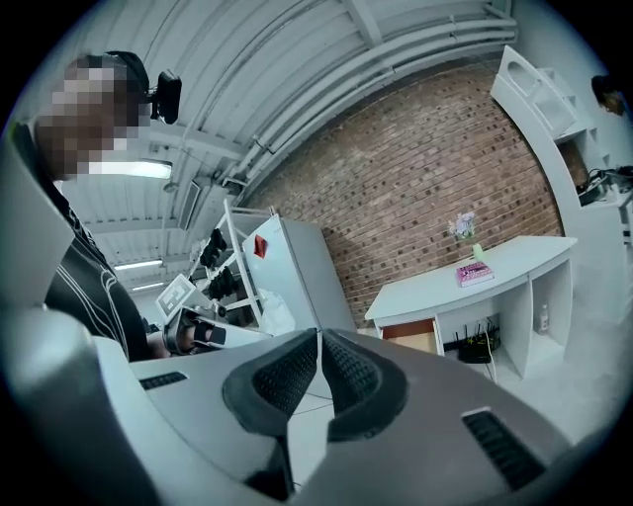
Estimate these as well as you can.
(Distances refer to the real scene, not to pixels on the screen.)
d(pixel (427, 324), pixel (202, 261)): 95.3 inches
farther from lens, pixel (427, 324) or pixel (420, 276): pixel (420, 276)
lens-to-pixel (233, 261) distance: 53.6 inches
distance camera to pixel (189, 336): 5.5 inches
